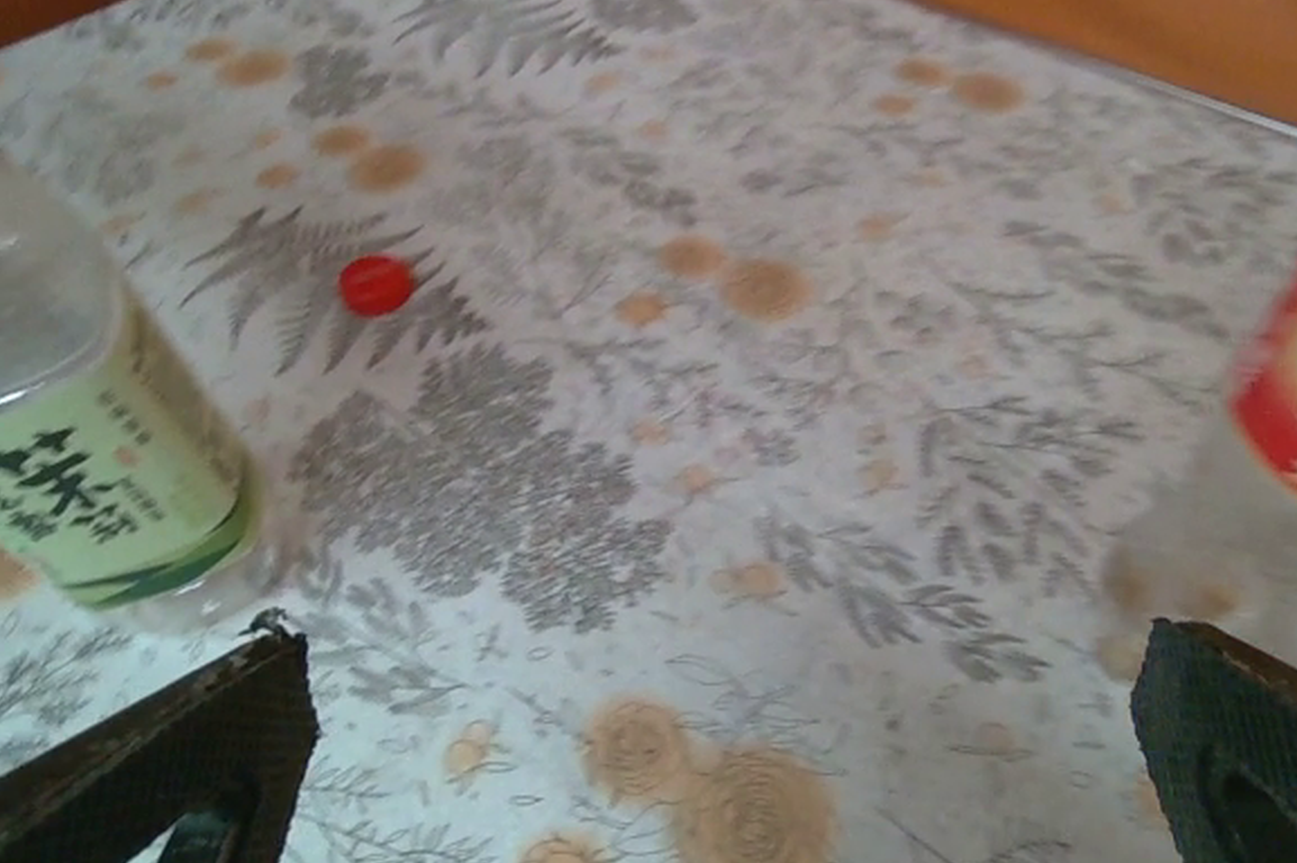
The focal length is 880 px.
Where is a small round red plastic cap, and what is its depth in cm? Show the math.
Pixel: (374, 284)
Endpoints: (338, 285), (412, 285)
Size in pixels = 412 - 338 = 74 px
Physical size ~ 3.2 cm
Depth = focal length * physical size / size in pixels = 880 * 3.2 / 74 = 38.1 cm
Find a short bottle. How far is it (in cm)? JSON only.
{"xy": [124, 486], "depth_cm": 23.4}
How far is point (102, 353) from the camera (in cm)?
21.3
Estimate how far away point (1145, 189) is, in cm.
43.2
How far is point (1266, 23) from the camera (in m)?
0.48
